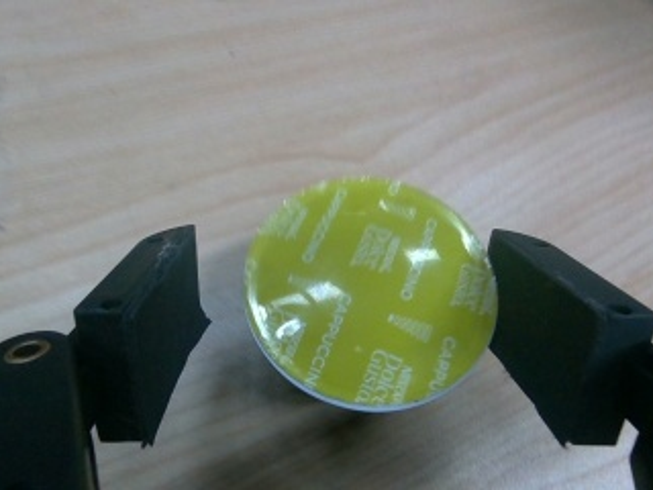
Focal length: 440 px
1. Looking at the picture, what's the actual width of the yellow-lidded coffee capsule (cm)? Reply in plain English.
To grasp the yellow-lidded coffee capsule, the gripper must open about 4.9 cm.
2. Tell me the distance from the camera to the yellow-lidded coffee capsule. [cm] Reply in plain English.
The range from the camera to the yellow-lidded coffee capsule is 8.6 cm.
